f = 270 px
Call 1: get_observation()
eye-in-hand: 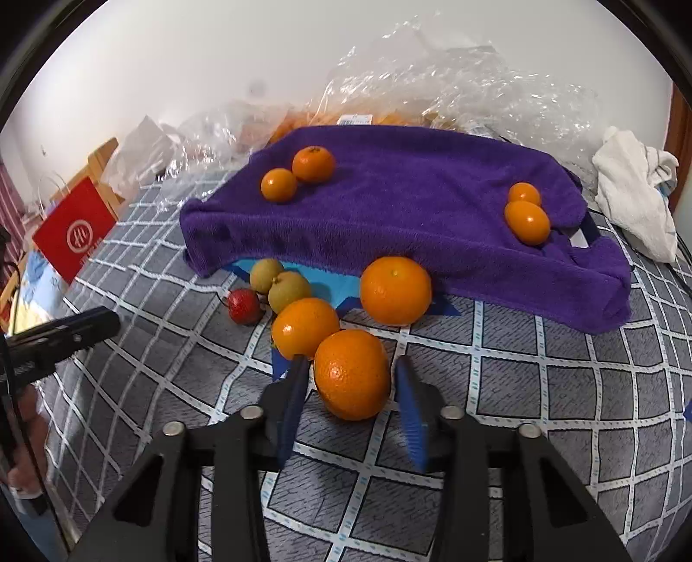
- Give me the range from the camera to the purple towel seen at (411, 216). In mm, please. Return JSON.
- {"answer_mm": 202}
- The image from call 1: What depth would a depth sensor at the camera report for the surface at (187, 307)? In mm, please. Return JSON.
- {"answer_mm": 172}
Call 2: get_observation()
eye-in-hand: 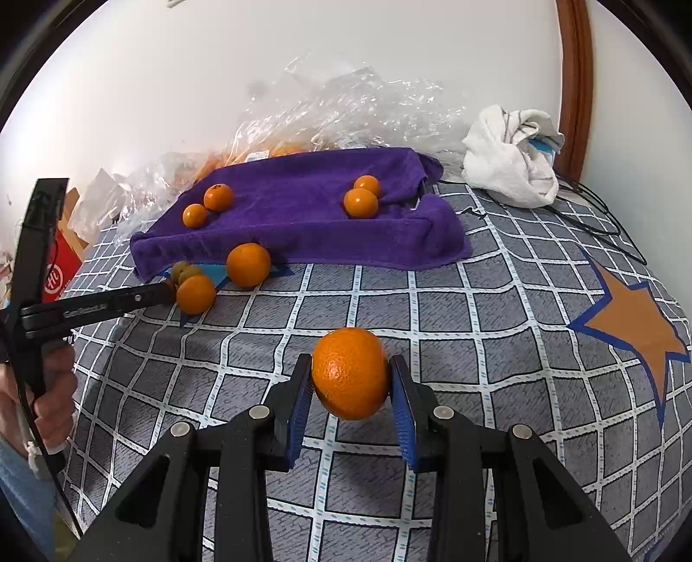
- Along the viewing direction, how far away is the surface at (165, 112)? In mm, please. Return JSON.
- {"answer_mm": 405}
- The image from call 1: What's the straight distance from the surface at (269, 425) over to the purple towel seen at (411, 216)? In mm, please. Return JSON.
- {"answer_mm": 180}
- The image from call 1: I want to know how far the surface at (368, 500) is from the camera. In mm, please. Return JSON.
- {"answer_mm": 92}
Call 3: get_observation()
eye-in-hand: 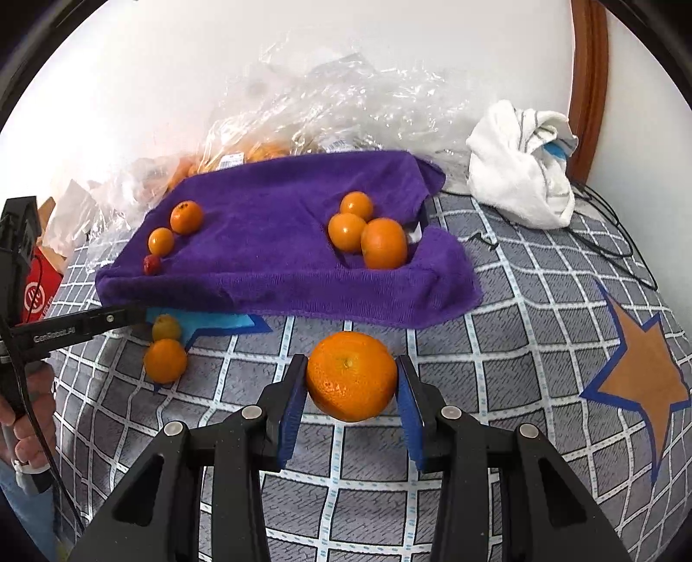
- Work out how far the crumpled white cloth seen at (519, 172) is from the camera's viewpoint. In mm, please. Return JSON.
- {"answer_mm": 199}
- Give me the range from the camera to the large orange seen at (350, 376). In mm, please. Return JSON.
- {"answer_mm": 100}
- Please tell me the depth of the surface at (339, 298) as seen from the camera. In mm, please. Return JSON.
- {"answer_mm": 174}
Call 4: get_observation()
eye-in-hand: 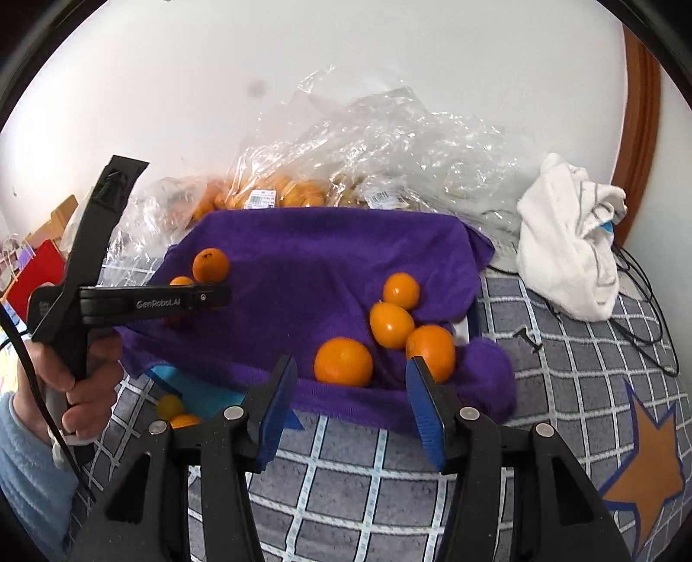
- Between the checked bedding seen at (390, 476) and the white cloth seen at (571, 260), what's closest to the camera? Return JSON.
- {"answer": "checked bedding"}
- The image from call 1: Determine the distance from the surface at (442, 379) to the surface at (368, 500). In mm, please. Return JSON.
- {"answer_mm": 70}
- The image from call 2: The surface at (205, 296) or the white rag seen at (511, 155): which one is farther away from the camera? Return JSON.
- {"answer": "white rag seen at (511, 155)"}
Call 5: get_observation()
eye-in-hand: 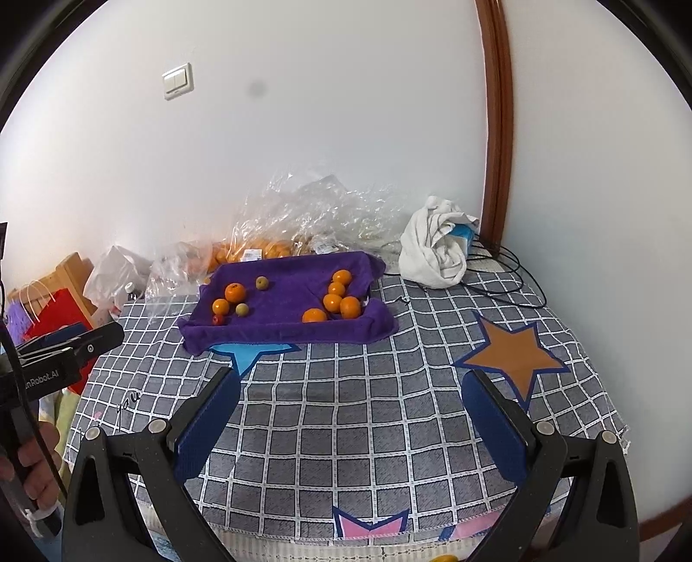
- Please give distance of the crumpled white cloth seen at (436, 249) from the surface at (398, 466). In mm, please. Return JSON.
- {"answer_mm": 392}
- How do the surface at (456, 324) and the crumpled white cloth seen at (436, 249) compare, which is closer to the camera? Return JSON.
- {"answer": "surface at (456, 324)"}
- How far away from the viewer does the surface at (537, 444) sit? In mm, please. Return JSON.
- {"answer_mm": 57}
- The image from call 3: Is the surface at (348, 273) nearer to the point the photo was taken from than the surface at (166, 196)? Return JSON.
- {"answer": true}
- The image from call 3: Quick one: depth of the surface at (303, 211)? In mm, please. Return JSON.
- {"answer_mm": 261}
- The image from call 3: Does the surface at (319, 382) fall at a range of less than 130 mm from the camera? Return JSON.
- {"answer": true}
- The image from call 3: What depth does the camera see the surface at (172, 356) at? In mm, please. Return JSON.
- {"answer_mm": 156}
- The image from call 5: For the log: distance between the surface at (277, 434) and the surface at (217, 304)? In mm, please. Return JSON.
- {"answer_mm": 277}
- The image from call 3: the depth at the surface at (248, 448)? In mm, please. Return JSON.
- {"answer_mm": 62}
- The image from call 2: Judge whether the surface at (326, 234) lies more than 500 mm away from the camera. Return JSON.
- {"answer": false}
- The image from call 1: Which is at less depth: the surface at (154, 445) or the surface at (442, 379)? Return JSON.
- {"answer": "surface at (154, 445)"}
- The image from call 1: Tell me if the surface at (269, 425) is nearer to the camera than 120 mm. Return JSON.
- {"answer": true}
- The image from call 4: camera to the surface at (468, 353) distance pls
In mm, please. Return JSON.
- {"answer_mm": 168}
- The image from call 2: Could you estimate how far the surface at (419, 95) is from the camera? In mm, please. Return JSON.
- {"answer_mm": 340}
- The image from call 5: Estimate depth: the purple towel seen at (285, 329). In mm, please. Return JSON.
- {"answer_mm": 398}
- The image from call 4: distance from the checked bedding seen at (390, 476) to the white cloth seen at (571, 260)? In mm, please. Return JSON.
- {"answer_mm": 229}
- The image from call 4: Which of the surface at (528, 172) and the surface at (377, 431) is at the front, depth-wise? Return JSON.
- {"answer": "surface at (377, 431)"}
